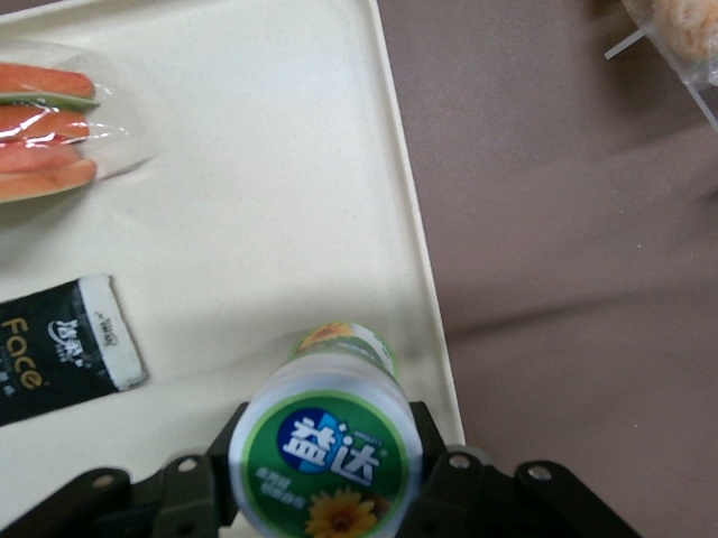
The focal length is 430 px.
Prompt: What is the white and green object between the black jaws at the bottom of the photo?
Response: It is a plastic bottle of chewing gum.

Prompt: Distance of the surface at x=585, y=411 from the lens? Tell me briefly.
Response: Around 21.2 cm.

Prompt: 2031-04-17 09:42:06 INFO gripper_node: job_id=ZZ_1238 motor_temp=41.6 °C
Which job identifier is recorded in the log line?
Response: ZZ_1238

Prompt: What's the distance from my viewpoint to the green gum near x=327, y=450? Answer in a sentence.
Response: The camera is 11.7 cm from the green gum near x=327, y=450.

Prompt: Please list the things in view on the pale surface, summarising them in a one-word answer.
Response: Groceries

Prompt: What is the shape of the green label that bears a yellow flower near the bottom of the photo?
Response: The label is round.

